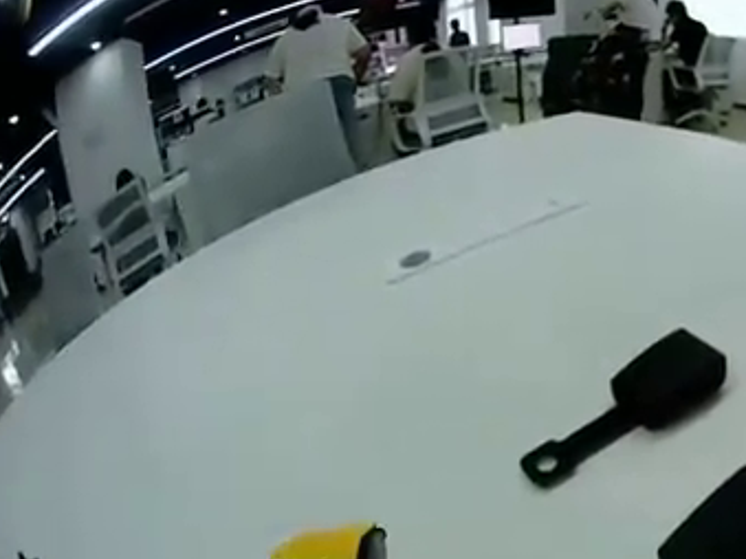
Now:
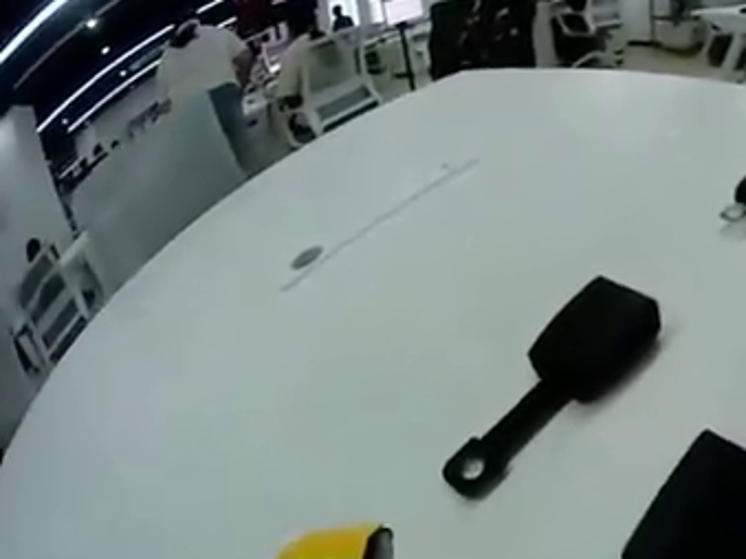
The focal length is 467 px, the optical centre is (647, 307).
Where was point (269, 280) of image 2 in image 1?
[376, 272]
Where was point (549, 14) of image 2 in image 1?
[661, 65]
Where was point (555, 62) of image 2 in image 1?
[662, 115]
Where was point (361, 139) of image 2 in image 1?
[472, 161]
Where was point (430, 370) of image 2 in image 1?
[521, 379]
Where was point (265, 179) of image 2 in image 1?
[373, 177]
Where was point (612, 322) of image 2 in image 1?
[685, 368]
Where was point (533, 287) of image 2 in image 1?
[622, 327]
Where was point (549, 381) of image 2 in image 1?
[623, 407]
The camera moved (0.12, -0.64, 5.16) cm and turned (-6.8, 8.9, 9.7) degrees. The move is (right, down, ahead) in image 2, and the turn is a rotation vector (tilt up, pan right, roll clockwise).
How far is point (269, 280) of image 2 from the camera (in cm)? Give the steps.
Same point in image 1: (376, 272)
Lens distortion: too large to triangulate
Depth by eye ~ 37.6 cm
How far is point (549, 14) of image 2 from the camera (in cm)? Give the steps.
Same point in image 1: (661, 65)
Lens distortion: too large to triangulate
Depth by eye ~ 328.3 cm
